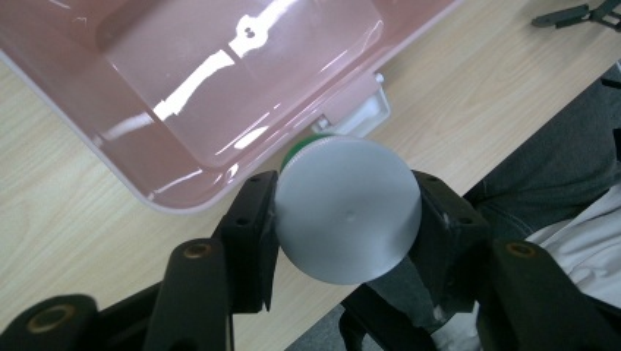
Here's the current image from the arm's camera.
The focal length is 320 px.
Tell me which of point [391, 119] and the round tin @ [344, 220] sits nearer to the lens.
Closer: the round tin @ [344, 220]
Report the depth value at point [593, 196].
Around 42.1 cm.
Farther one, point [135, 186] or point [84, 256]?
That's point [84, 256].
How far back from the lens is point [81, 97]?
That's 16.3 cm.
